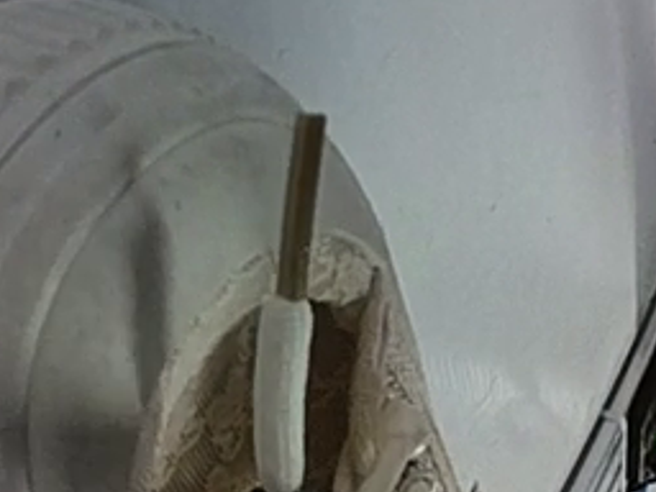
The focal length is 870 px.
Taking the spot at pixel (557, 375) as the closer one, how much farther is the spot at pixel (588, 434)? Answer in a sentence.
The gap is 3.1 inches.
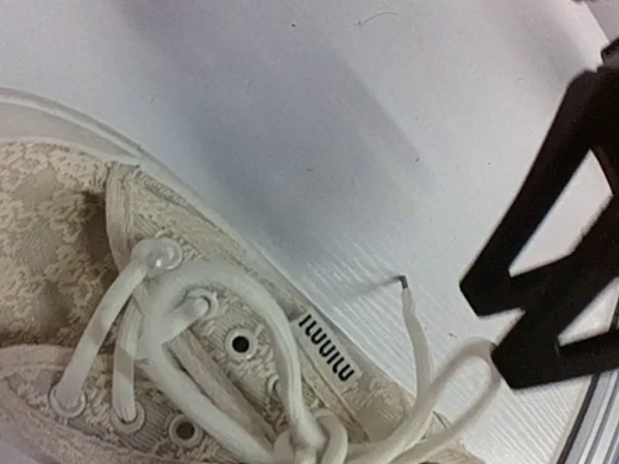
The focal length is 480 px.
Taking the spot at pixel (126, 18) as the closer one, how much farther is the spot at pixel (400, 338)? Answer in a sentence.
The gap is 1.7 inches.
